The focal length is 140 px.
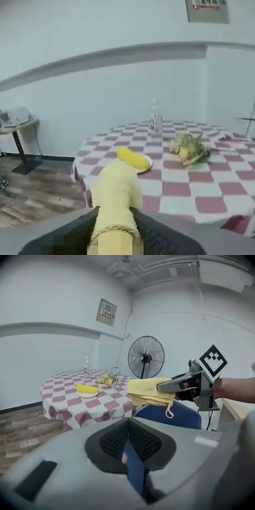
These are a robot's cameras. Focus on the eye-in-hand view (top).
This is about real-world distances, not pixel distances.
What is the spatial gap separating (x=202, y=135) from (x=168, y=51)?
1069 mm

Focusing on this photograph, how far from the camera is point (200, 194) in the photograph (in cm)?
36.7

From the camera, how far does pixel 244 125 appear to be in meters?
1.428

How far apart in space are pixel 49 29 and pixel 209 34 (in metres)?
1.821

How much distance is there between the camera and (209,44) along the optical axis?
4.203ft

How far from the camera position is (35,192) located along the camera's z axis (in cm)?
141.6

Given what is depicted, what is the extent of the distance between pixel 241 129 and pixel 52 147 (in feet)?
8.799

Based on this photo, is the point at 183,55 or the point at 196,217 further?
the point at 183,55

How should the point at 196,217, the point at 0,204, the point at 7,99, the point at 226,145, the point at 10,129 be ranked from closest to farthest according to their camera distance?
the point at 196,217
the point at 226,145
the point at 0,204
the point at 10,129
the point at 7,99

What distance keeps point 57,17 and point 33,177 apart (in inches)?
84.82

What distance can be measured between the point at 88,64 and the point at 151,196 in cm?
167.1

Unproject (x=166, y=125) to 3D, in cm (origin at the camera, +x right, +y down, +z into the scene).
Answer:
(29.8, -1.9, 106.8)

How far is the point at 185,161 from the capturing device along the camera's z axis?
1.651 ft

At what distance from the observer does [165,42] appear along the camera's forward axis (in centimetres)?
135.4

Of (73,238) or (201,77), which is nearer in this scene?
(73,238)

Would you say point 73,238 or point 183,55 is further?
point 183,55

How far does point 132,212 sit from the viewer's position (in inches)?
3.58

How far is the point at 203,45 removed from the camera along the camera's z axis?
1.337 m

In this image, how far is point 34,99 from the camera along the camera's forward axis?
191.5cm

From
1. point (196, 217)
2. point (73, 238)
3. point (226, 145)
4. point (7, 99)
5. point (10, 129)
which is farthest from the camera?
point (7, 99)

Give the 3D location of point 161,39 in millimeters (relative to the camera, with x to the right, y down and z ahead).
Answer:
(351, -894, 1336)

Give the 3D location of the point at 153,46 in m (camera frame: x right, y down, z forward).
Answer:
(0.290, -0.877, 1.443)

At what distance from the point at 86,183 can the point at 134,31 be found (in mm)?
1510
